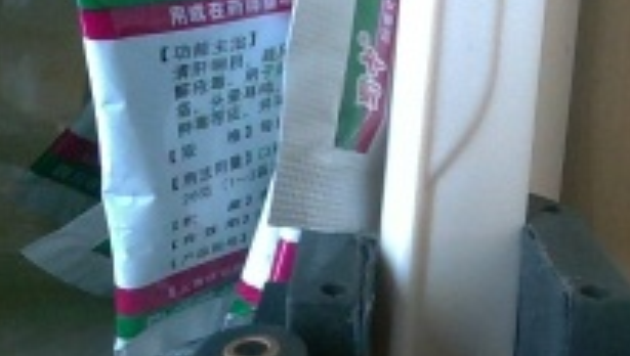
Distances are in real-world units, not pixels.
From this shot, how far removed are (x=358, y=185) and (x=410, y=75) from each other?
0.017 m

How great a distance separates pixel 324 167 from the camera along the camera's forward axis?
0.310 feet

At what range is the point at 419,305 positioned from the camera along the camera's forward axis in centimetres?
8.7

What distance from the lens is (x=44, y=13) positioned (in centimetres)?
20.8

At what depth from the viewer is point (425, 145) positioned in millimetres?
88

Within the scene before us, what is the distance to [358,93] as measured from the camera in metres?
0.094

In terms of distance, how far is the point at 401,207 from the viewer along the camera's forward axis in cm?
8.9

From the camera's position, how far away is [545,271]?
79 millimetres

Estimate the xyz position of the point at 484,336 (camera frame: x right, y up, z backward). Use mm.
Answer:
(23, -22, -88)

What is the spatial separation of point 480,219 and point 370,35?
0.098ft

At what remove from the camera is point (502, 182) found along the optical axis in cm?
9.0

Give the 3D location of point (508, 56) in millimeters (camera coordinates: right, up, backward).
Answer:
(27, 16, -90)

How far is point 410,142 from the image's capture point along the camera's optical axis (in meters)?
0.089

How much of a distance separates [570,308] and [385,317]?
0.026 m

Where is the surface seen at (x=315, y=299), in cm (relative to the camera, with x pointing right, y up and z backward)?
(0.0, -1.4, -7.7)
